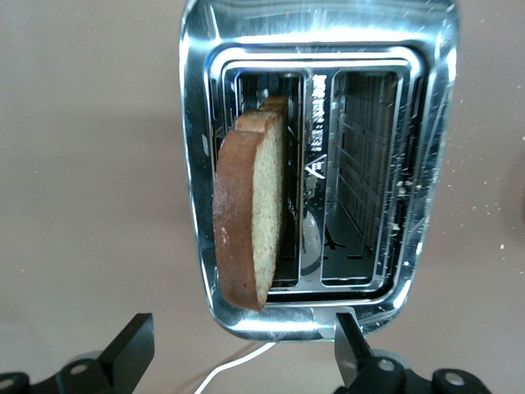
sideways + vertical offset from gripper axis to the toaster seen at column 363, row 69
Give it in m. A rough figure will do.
Go 0.06 m to the right and 0.13 m up.
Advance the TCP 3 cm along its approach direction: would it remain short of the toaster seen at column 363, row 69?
No.
